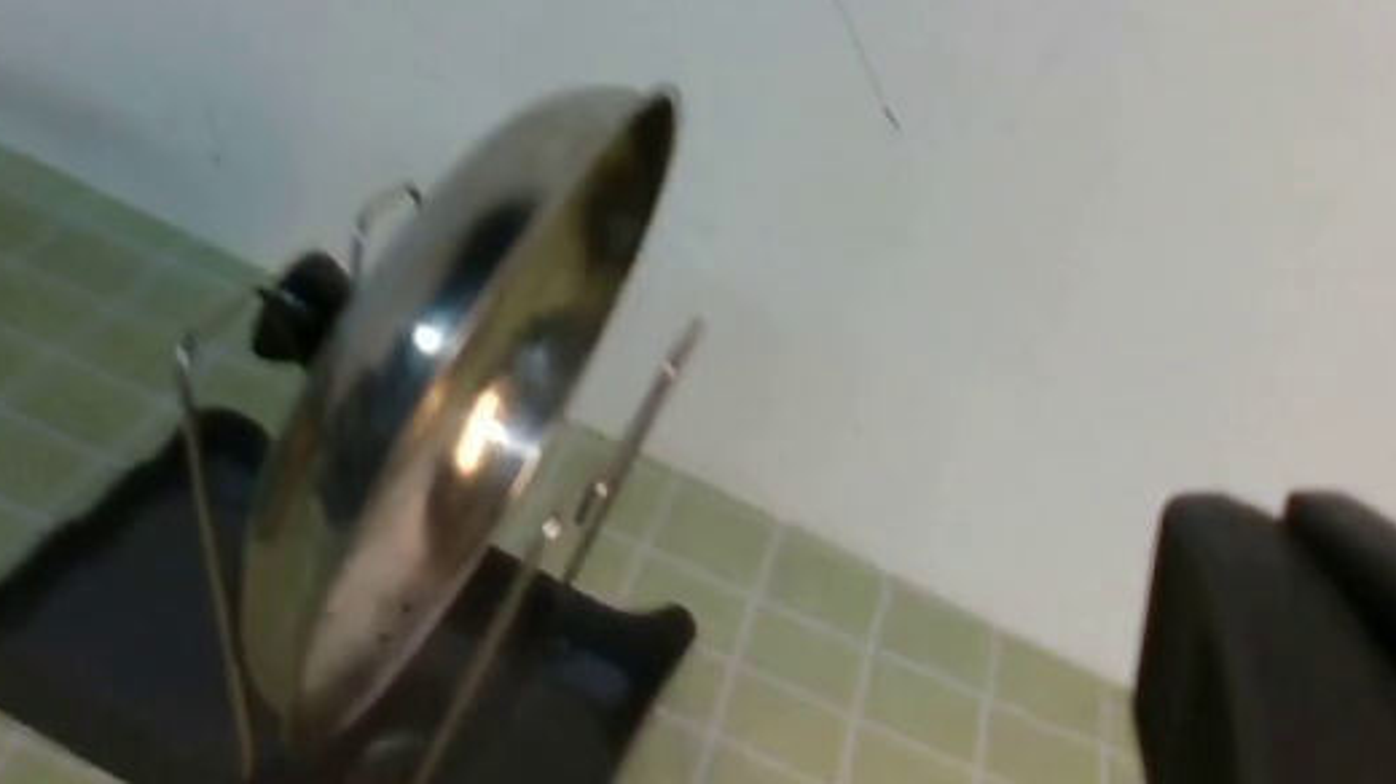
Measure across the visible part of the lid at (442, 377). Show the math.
Real span ≈ 17.8 cm
Opposite edges: (266, 699), (601, 90)
Span in the image = sqrt((601 - 266)^2 + (699 - 90)^2) = 695 px
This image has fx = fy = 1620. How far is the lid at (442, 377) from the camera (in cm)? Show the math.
Distance = focal length * real span / span in the image = 1620 * 17.8 / 695 = 41.5 cm
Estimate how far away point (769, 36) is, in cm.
60.9
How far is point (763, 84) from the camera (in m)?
0.619
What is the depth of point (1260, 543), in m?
0.105
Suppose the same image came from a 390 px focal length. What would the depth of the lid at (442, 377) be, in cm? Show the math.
Distance = focal length * real span / span in the image = 390 * 17.8 / 695 = 10.0 cm
